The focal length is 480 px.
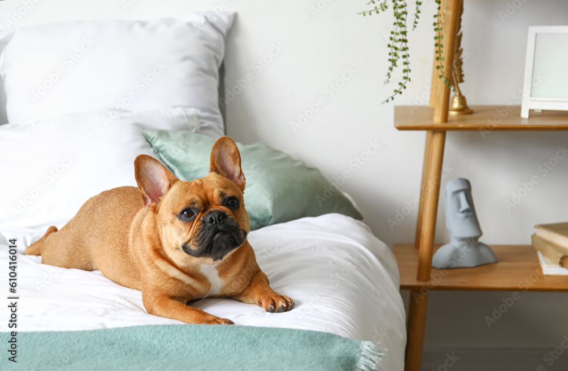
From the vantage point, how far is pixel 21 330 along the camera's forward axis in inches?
33.8

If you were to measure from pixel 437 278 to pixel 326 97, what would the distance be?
0.78 meters

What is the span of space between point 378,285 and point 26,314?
77 cm

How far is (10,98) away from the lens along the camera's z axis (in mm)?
1709

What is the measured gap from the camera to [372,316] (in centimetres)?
104

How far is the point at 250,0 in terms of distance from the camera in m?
1.82

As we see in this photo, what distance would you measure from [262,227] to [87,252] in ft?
1.61

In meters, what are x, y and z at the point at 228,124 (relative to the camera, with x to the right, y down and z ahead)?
(-0.23, -0.25, 1.95)

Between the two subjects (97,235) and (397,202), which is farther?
(397,202)

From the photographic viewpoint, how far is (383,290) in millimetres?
1199

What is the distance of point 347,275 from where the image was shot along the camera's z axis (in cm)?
112

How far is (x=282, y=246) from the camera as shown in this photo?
4.16 feet

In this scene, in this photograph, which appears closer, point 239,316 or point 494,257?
point 239,316

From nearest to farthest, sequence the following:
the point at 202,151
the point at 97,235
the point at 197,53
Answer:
the point at 97,235 < the point at 202,151 < the point at 197,53

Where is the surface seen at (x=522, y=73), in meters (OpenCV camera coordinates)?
(0.88, -0.42, 1.79)

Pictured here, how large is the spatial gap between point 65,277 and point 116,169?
37cm

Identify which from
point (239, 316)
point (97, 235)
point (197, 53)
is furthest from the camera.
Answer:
point (197, 53)

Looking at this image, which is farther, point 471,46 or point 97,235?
point 471,46

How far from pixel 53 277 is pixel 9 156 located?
511 millimetres

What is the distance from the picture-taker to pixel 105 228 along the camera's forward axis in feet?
3.84

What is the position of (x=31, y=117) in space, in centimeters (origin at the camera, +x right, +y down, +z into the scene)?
(-87, -23, 166)

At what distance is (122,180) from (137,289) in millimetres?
399

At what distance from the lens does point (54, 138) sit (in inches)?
57.1
